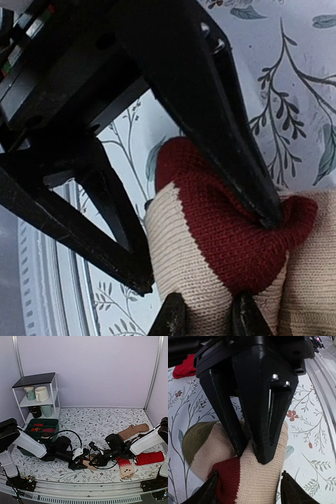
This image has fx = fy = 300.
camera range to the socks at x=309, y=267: 9 centimetres
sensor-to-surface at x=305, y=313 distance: 9 centimetres
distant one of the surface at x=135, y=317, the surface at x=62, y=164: the surface at x=135, y=317
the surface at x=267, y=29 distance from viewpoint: 15 centimetres
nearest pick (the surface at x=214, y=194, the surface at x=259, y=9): the surface at x=214, y=194
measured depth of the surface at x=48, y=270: 24 centimetres
